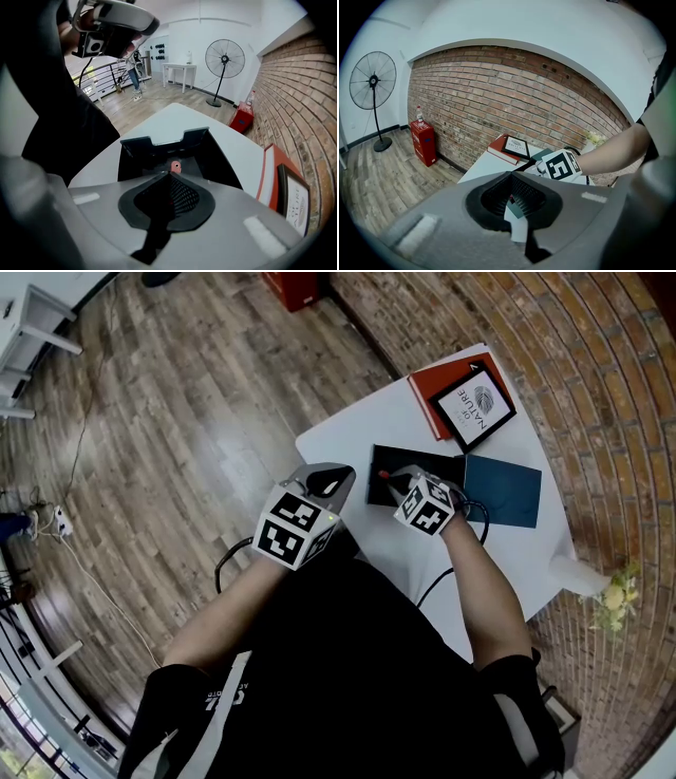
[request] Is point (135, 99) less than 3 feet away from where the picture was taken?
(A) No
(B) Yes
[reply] (A)
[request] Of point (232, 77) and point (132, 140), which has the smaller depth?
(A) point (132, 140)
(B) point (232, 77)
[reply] (A)
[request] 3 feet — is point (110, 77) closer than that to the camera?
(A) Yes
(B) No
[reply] (B)
